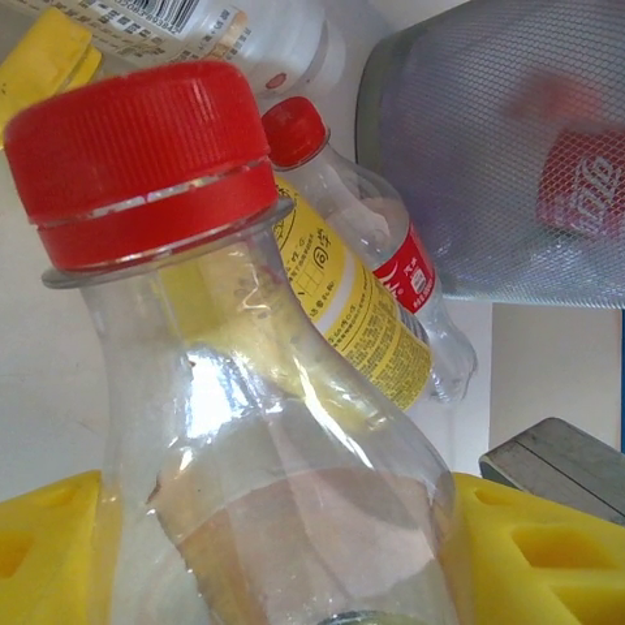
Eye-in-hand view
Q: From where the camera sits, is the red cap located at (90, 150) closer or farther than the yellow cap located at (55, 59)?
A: closer
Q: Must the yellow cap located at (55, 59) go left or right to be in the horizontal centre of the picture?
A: right
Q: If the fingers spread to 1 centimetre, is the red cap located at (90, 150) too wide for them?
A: yes
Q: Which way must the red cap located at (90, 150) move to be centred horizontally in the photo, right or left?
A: right
